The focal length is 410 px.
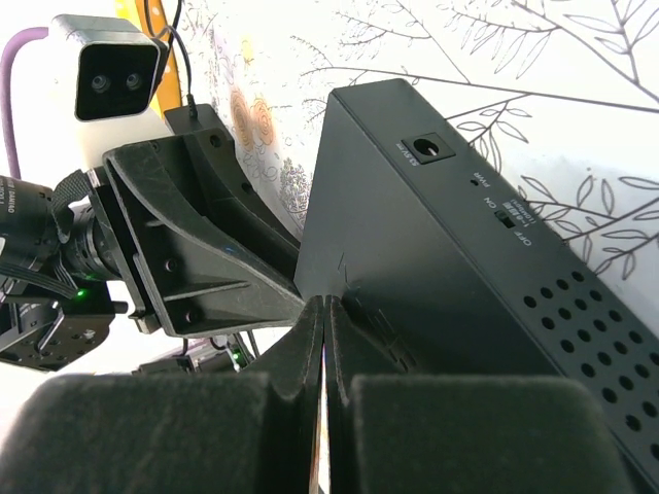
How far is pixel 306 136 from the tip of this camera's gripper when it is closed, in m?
0.081

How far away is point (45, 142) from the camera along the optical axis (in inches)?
22.15

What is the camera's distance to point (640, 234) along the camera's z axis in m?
0.075

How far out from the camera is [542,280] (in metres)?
0.081

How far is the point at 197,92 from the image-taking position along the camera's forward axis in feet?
1.124

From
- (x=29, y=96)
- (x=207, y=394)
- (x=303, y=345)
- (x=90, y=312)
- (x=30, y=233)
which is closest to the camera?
(x=207, y=394)

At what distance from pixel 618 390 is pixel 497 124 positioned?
0.061m

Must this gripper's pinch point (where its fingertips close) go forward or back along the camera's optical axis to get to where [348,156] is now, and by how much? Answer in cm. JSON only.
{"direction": "back", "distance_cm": 3.8}

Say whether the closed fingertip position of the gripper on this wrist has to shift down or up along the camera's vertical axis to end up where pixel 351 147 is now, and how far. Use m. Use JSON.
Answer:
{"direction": "up", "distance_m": 0.047}

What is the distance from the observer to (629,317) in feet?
0.260

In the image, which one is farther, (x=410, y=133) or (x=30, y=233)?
(x=30, y=233)

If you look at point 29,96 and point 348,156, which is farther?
point 29,96

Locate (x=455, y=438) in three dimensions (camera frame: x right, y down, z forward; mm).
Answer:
(10, 14, 31)

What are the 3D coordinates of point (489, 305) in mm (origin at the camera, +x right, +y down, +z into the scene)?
(32, 11, 80)

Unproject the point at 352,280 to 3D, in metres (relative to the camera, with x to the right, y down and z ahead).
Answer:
(0.007, 0.009, 0.130)

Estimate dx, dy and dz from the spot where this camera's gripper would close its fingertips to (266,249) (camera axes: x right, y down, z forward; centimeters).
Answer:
(-3.1, -2.0, 5.6)

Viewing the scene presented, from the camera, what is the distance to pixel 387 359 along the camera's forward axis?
8.8 cm

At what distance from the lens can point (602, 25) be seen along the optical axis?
70mm

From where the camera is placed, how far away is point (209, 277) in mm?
201

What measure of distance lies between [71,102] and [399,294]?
186 mm

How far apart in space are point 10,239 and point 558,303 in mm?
261

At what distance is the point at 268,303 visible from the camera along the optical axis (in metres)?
0.190

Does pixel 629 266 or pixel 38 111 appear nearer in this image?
pixel 629 266

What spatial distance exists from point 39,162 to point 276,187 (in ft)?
1.681

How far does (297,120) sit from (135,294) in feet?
0.404

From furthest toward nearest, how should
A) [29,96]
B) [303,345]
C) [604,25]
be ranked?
1. [29,96]
2. [303,345]
3. [604,25]

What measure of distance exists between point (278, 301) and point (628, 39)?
152 millimetres
